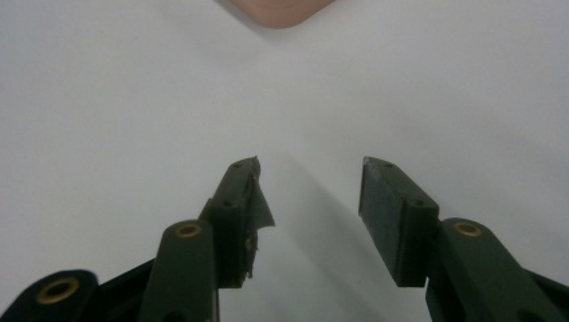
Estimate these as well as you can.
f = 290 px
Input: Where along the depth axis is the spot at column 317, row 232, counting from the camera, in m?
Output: 0.126
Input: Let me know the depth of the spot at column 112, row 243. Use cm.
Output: 13.1
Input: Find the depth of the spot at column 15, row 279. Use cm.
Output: 12.7
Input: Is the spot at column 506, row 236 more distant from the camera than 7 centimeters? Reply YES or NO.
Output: YES
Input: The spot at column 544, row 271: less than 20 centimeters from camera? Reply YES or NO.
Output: YES
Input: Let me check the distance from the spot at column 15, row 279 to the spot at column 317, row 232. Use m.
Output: 0.134
